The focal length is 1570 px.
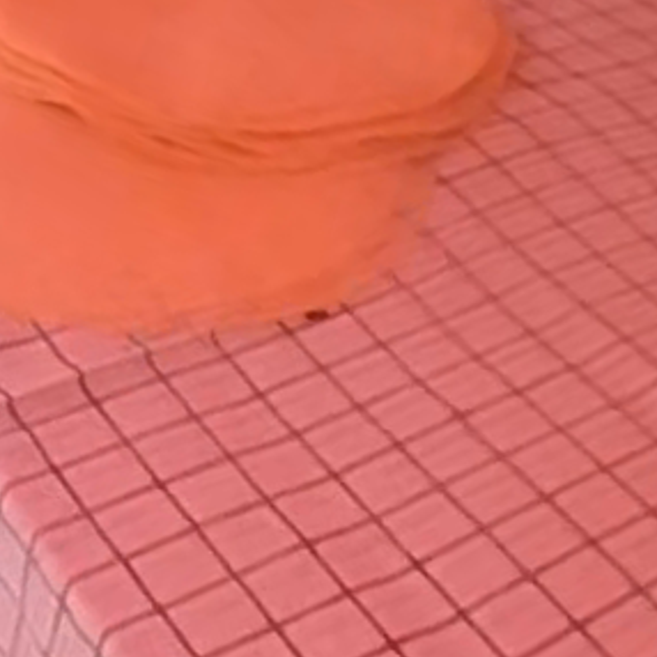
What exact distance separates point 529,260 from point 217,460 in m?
0.26

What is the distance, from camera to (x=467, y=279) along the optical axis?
0.94m

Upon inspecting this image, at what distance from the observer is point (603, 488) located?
32.12 inches

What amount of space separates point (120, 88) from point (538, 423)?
350 mm

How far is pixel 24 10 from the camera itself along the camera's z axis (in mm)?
1030

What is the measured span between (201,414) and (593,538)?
0.21m

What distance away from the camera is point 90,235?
0.92 m

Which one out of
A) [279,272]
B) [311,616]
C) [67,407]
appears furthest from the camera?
[279,272]

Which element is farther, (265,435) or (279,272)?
(279,272)

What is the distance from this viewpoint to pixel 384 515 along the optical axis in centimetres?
78.5

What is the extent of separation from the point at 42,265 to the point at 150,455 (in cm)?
15.9

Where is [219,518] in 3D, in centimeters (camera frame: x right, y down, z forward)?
(-5.4, 9.3, 77.0)

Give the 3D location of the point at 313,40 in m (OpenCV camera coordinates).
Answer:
(-0.010, -0.191, 1.038)

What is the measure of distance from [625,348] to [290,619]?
11.16 inches

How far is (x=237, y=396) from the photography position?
837 millimetres

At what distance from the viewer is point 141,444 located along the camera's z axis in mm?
798

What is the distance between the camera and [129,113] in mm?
985

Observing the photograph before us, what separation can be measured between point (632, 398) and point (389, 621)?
8.51 inches

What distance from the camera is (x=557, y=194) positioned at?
1.01 meters

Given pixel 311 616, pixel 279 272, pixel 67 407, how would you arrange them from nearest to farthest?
pixel 311 616 < pixel 67 407 < pixel 279 272

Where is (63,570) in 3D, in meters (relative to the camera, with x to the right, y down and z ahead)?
(-0.125, 0.114, 0.734)
